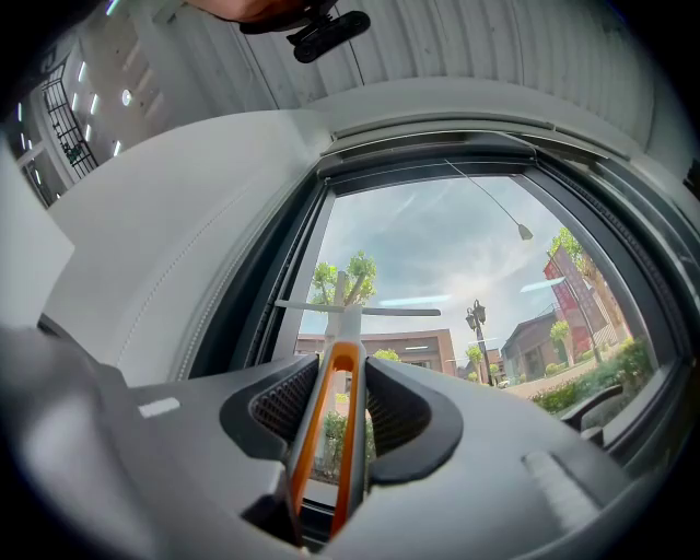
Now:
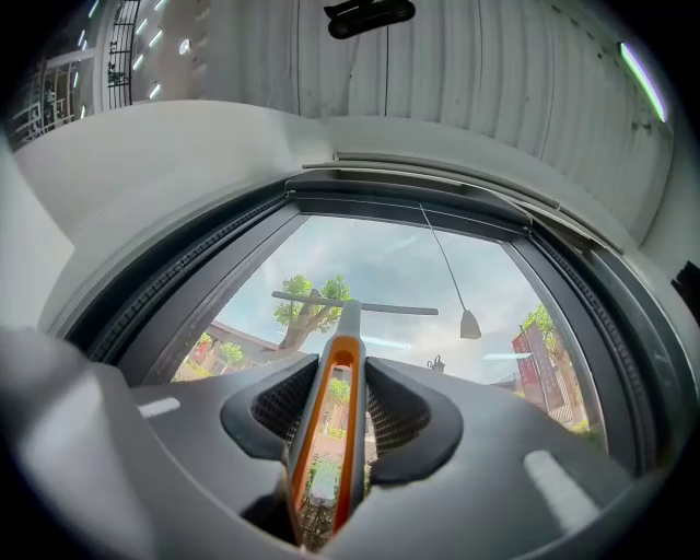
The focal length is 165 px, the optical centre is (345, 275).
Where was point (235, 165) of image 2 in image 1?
[277, 169]
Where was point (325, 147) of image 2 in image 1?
[325, 130]
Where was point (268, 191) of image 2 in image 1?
[310, 184]
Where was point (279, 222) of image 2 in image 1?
[328, 209]
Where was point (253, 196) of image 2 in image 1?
[300, 192]
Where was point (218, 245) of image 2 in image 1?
[304, 238]
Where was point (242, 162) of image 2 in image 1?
[280, 164]
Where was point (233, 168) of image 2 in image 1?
[277, 172]
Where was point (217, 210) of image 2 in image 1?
[284, 211]
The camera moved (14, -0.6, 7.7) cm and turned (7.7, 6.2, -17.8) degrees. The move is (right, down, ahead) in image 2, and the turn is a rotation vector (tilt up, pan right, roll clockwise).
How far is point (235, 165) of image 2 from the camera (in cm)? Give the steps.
In image 1: (277, 169)
Lens distortion: too large to triangulate
Estimated depth ≈ 32.2 cm
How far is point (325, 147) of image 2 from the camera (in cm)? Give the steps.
In image 1: (325, 130)
Lens distortion: too large to triangulate
Estimated depth ≈ 80.5 cm
